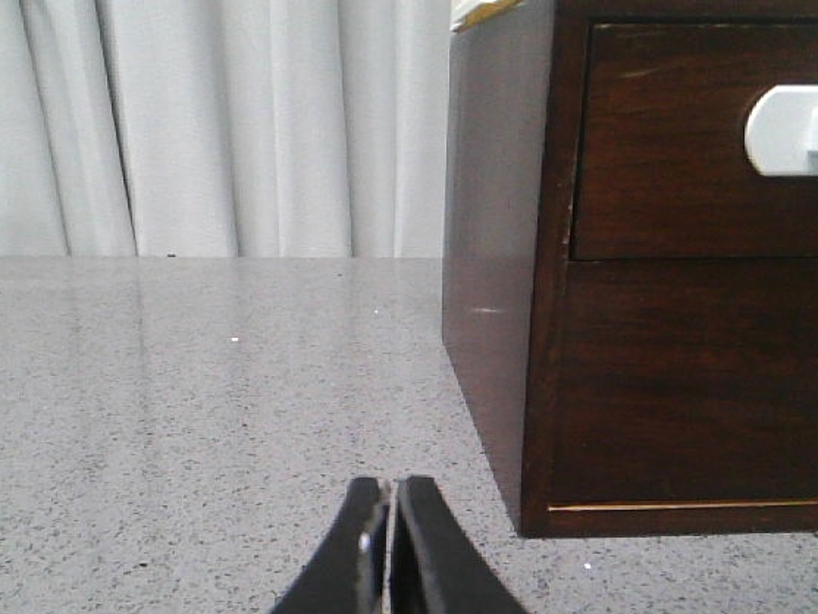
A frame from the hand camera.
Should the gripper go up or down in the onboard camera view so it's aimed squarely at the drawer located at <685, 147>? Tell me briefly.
Should be up.

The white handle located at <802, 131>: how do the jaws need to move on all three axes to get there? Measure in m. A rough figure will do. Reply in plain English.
To get to the white handle located at <802, 131>: 0.14 m to the right, 0.05 m up and 0.15 m forward.

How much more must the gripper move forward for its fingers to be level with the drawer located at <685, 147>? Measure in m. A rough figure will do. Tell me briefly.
About 0.16 m, forward only.

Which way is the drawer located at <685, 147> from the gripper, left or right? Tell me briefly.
That's right.

